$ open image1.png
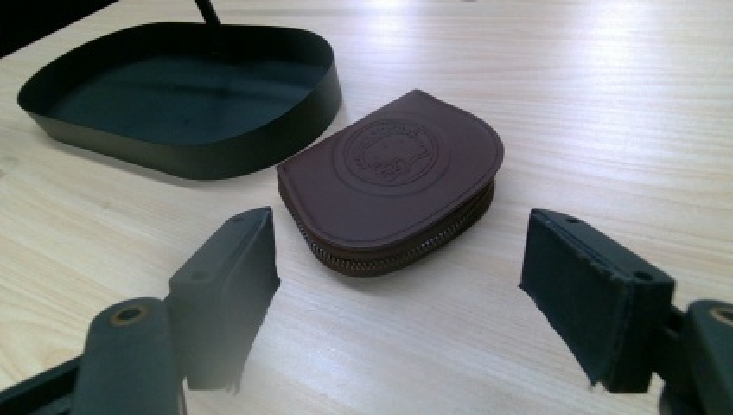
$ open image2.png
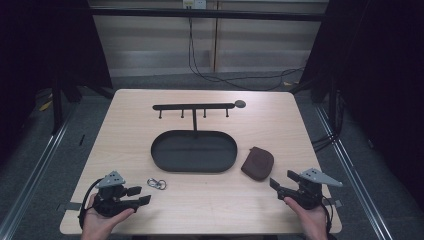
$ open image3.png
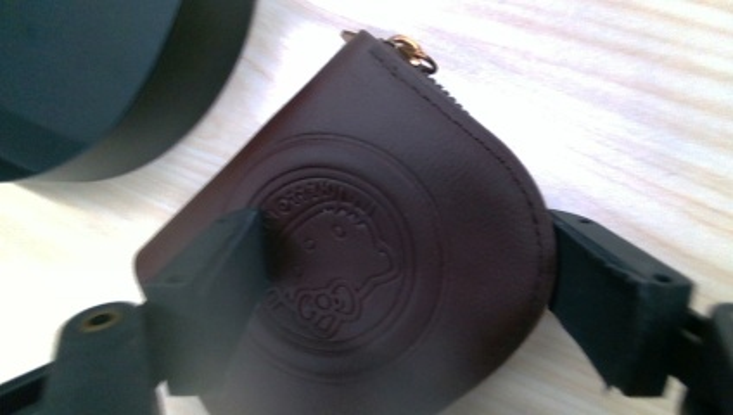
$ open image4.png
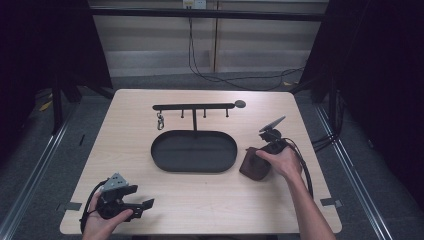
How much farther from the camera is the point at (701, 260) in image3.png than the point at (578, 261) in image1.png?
24 millimetres.

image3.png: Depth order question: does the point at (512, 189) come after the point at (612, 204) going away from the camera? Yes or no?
No.

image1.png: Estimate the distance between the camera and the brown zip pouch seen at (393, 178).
Approximately 180 millimetres.

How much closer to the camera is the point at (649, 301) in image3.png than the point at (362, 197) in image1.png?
114 millimetres.

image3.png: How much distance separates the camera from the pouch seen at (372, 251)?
Approximately 90 millimetres.

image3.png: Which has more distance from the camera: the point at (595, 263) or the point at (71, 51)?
The point at (71, 51).

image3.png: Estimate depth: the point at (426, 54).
Approximately 113 millimetres.

